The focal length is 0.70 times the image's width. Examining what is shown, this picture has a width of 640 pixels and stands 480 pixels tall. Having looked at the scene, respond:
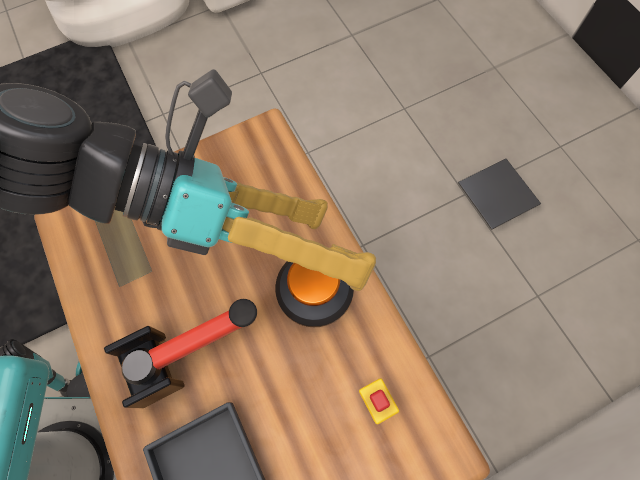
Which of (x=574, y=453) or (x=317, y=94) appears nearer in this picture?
(x=574, y=453)

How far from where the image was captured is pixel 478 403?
51.67 inches

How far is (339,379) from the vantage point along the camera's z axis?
59.6cm

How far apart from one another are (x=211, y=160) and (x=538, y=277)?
45.40 inches

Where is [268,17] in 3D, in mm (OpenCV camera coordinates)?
(-210, -906, 1855)

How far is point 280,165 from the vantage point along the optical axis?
28.07 inches

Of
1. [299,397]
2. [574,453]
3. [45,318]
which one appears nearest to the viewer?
[299,397]

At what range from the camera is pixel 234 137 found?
2.405 feet

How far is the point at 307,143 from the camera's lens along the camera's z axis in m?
1.637

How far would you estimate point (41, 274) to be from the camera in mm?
1459

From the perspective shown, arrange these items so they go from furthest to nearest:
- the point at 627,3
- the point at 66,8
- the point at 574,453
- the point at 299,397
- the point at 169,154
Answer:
the point at 66,8 → the point at 627,3 → the point at 574,453 → the point at 299,397 → the point at 169,154

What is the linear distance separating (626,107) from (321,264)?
177.9 centimetres

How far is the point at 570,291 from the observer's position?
1425 millimetres

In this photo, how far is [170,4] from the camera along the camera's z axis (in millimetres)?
1781

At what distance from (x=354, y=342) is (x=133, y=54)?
1.667 m

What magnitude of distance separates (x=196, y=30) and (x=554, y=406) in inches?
72.63

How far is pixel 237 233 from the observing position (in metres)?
0.361

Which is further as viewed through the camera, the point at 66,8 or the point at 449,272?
the point at 66,8

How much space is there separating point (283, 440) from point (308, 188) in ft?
1.164

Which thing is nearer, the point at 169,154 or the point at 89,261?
the point at 169,154

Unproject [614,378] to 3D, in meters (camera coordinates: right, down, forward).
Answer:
(0.860, 0.404, 1.330)

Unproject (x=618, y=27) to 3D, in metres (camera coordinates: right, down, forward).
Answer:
(1.045, -0.744, 1.594)

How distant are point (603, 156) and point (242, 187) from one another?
1.585m
